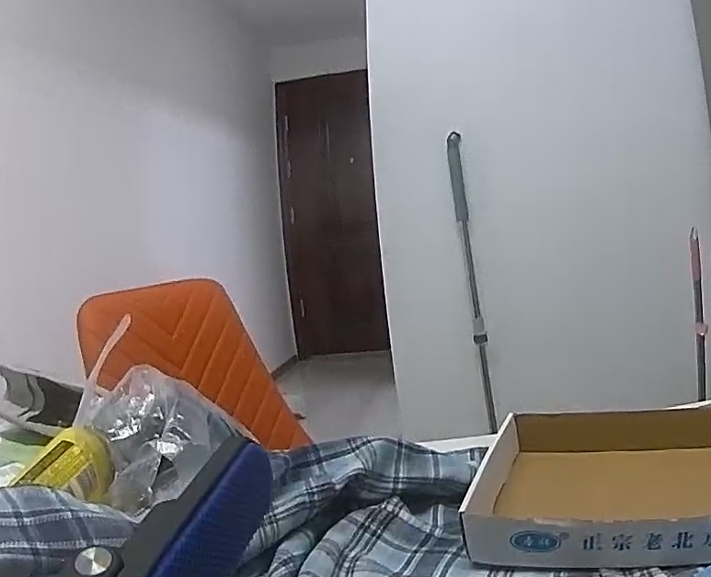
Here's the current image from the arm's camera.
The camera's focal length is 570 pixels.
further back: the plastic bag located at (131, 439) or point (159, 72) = point (159, 72)
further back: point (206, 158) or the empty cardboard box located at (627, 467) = point (206, 158)
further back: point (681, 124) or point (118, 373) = point (681, 124)
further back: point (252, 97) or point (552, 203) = point (252, 97)
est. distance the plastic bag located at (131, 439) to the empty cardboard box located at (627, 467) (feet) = 1.3
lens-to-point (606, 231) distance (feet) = 4.6
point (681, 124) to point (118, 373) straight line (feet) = 4.9
